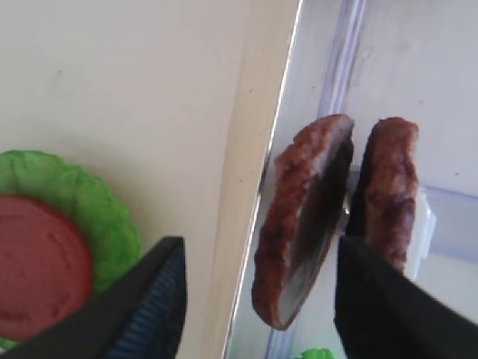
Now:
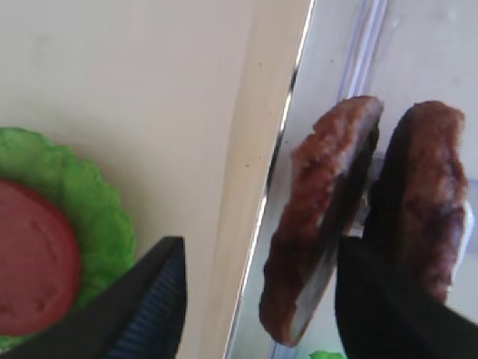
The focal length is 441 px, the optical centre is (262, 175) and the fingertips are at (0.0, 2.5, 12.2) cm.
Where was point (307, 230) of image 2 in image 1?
[288, 220]
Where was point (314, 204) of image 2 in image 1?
[293, 198]
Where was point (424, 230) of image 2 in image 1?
[382, 217]
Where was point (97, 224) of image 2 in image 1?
[107, 236]
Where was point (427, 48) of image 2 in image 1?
[393, 75]
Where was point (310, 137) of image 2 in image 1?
[290, 146]
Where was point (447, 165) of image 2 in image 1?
[401, 166]
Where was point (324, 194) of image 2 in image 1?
[301, 191]
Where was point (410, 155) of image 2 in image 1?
[373, 160]
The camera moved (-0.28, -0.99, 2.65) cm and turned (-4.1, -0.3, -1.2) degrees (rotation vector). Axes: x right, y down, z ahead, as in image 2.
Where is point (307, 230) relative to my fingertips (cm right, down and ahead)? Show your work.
In image 1: (288, 220)
Lens distortion: small
With the camera's turn undone = (288, 220) rotated by (4.1, 0.3, 1.2) degrees = (290, 189)
Parallax in y = 189 - 230 = -41 px
Pixels from centre = 189 - 175 = 14 px
Depth = (focal length × move down - pixels from centre × move ahead) / parallax = (441 × (-0.99) - 14 × 2.65) / (-41) = (-436.59 - 37.1) / (-41) = -473.69 / (-41) = 11.6 cm
Right of the camera = (x - centre x) × depth / focal length = (307 - 262) × 11.6 / 441 = 1.2 cm
Down from the camera = (y - centre y) × depth / focal length = (230 - 175) × 11.6 / 441 = 1.4 cm
Offset = (right, down, depth) - fingertips = (1.2, 1.4, 11.6) - (0.0, 2.5, 12.2) = (1.2, -1.1, -0.6) cm
Between the fingers? maybe
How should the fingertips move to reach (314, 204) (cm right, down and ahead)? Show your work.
In image 1: (293, 198)
Lens distortion: small
With the camera's turn undone = (293, 198) rotated by (4.1, 0.3, 1.2) degrees = (295, 167)
Parallax in y = 167 - 204 = -37 px
Pixels from centre = 167 - 175 = -8 px
Depth = (focal length × move down - pixels from centre × move ahead) / parallax = (441 × (-0.99) - (-8) × 2.65) / (-37) = (-436.59 - (-21.2)) / (-37) = -415.39 / (-37) = 11.2 cm
Right of the camera = (x - centre x) × depth / focal length = (314 - 262) × 11.2 / 441 = 1.3 cm
Down from the camera = (y - centre y) × depth / focal length = (204 - 175) × 11.2 / 441 = 0.7 cm
Offset = (right, down, depth) - fingertips = (1.3, 0.7, 11.2) - (0.0, 2.5, 12.2) = (1.3, -1.8, -1.0) cm
Between the fingers? no
